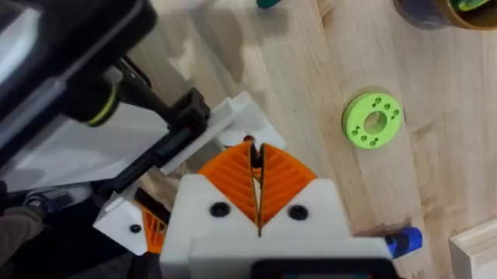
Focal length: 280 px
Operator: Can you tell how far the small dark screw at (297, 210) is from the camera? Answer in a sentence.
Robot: Its depth is about 107 mm.
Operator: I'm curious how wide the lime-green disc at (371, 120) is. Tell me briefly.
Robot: Probably around 85 mm.
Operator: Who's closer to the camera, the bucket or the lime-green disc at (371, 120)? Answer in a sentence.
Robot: It's the bucket.
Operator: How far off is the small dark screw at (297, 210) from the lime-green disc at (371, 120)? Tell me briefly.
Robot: Just about 377 mm.
